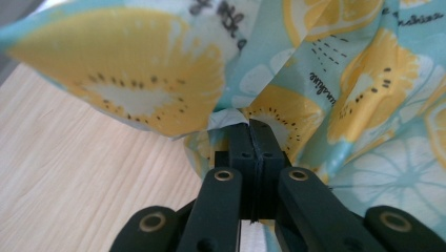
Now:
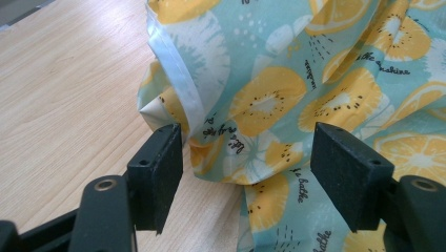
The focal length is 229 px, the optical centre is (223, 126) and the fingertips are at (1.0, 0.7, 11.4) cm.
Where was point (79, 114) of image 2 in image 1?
[70, 173]
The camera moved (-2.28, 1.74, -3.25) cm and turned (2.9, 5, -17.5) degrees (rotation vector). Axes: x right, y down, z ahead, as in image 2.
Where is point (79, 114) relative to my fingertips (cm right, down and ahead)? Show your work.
Same point in image 1: (70, 173)
Lens distortion: small
Without the rotation = (70, 173) rotated by (-2.9, -5, 17.5) degrees = (29, 133)
Disparity in x = 29 - 79 = -50 px
Pixels from centre = 29 - 223 = -194 px
Depth = (focal length * move right - pixels from centre * move ahead) / disparity = (229 * (-2.28) - (-194) * (-3.25)) / (-50) = (-522.12 - 630.5) / (-50) = -1152.62 / (-50) = 23.1 cm
Right of the camera: about -14.7 cm
Down from the camera: about -1.1 cm
From the fingertips = (right, down, depth) - fingertips = (-14.7, -1.1, 23.1) - (1.0, 0.7, 11.4) = (-15.7, -1.8, 11.7) cm
Between the fingers? no
